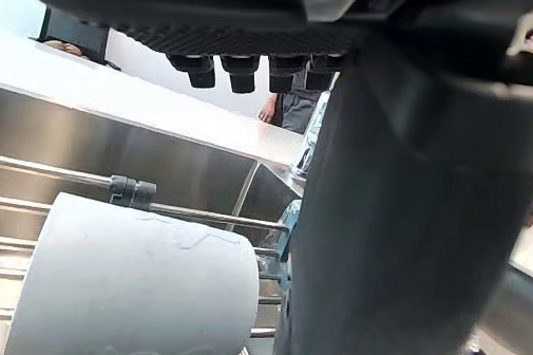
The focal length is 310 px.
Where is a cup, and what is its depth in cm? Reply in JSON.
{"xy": [130, 287], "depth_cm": 13.5}
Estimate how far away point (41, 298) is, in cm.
12.1
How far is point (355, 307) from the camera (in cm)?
6.1
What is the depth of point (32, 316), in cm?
11.9
